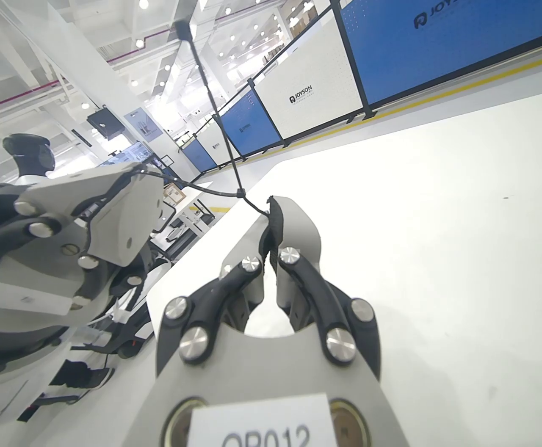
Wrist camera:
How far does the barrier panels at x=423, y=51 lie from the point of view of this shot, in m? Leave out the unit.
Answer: 1.572
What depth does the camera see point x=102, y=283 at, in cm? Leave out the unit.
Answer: 11.0
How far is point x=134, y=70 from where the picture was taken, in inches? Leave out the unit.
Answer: 189.0
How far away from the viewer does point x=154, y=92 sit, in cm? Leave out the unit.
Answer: 516.2
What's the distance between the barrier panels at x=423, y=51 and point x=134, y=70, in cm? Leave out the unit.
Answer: 624.5
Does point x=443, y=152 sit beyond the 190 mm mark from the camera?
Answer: yep
